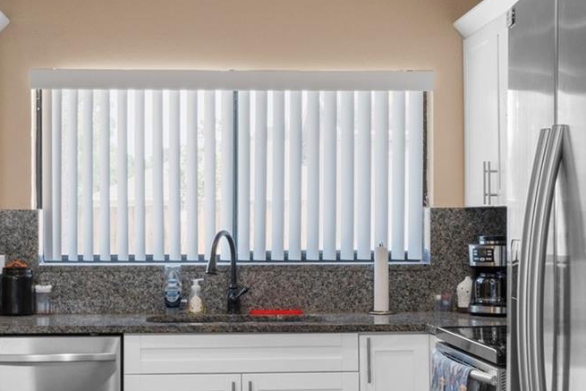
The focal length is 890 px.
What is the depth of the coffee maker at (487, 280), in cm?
397.7
